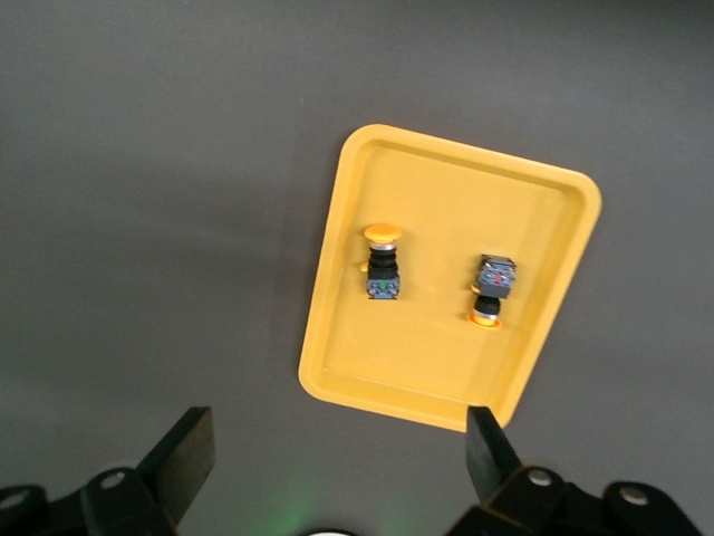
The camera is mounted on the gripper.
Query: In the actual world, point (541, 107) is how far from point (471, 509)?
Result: about 433 millimeters
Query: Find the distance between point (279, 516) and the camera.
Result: about 651 millimeters
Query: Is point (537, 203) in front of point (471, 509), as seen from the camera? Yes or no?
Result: no
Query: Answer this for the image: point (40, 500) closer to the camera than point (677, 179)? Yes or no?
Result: yes
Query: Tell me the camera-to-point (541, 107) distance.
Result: about 430 millimeters
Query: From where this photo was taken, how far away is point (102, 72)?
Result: about 449 millimeters
